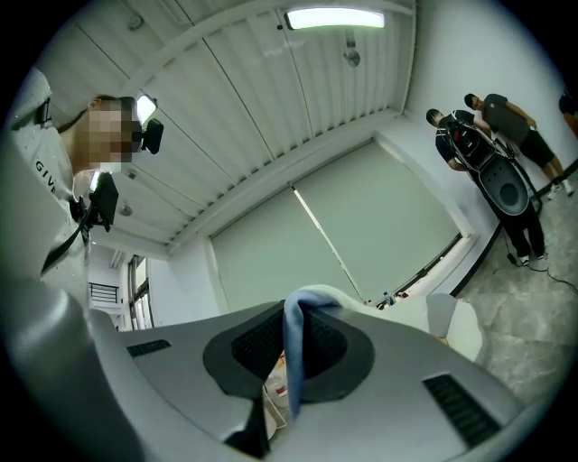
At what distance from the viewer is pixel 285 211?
6.953 feet

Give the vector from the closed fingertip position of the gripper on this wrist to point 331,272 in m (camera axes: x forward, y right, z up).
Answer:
(1.538, 0.526, -0.449)

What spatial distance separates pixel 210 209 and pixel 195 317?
187.3cm

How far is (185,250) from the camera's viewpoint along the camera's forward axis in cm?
227.6

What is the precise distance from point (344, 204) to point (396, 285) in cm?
128.3

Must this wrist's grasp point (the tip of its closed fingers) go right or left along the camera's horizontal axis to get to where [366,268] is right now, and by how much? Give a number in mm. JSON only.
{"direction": "right", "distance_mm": 943}

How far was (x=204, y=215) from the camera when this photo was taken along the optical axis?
224.5cm

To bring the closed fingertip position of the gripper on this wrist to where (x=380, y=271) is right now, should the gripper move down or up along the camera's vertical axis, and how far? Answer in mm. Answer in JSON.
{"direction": "down", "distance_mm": 416}

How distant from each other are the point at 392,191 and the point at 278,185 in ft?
6.004

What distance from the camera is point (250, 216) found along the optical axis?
7.541ft

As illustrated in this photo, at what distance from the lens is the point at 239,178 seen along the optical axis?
6.967 ft

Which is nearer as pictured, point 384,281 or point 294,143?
point 384,281

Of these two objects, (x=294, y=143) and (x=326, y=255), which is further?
(x=294, y=143)

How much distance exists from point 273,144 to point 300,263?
183.4cm

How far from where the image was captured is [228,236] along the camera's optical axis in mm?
2304

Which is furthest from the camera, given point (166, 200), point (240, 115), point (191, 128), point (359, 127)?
point (359, 127)

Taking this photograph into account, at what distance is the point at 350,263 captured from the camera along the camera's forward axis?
1.615 metres

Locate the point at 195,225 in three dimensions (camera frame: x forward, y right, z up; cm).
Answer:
(225.2, -178.3, 15.2)

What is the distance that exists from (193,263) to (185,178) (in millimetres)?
1434

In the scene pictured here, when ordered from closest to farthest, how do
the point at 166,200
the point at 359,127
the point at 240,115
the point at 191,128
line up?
the point at 191,128 < the point at 240,115 < the point at 166,200 < the point at 359,127

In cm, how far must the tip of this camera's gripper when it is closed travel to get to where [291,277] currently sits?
175.4

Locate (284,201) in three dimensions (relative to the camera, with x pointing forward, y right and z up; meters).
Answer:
(2.190, -0.109, 0.516)

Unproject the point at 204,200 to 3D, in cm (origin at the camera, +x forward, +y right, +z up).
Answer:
(212.1, -150.6, 56.9)

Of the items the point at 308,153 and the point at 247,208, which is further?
the point at 247,208

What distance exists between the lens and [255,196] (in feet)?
7.368

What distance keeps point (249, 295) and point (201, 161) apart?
6.682 ft

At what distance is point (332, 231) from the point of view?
181.0cm
